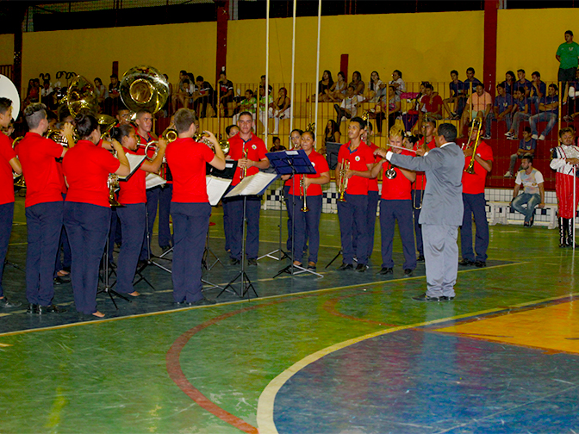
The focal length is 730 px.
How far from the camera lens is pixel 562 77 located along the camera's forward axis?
19.1 meters

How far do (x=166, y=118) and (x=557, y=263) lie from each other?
15719mm

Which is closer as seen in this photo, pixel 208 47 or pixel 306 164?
pixel 306 164

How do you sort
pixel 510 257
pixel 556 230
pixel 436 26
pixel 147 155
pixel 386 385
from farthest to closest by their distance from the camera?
pixel 436 26 > pixel 556 230 > pixel 510 257 > pixel 147 155 > pixel 386 385

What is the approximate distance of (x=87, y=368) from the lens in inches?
217

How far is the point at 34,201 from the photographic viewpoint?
24.1 feet

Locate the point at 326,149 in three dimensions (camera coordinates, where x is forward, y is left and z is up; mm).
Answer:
(10224, -528, 952)

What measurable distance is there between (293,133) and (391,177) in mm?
1671

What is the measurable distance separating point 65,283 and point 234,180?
2.51 meters

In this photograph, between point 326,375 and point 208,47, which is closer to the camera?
point 326,375

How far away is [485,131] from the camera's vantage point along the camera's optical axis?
19.3m

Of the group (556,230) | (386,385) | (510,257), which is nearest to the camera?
(386,385)

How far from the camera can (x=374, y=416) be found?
455 centimetres

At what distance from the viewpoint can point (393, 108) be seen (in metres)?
20.0

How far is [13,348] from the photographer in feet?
20.0

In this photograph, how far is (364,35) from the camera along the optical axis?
896 inches

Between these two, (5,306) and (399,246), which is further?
(399,246)

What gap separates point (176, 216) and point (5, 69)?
23837mm

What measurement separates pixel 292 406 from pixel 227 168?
15.3 ft

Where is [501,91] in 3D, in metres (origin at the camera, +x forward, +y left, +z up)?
(19.23, -5.66, 3.34)

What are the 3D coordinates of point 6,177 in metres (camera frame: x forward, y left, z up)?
(7.70, 2.96, 0.41)

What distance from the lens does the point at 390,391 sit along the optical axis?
16.6 ft

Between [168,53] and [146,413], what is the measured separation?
2259 cm
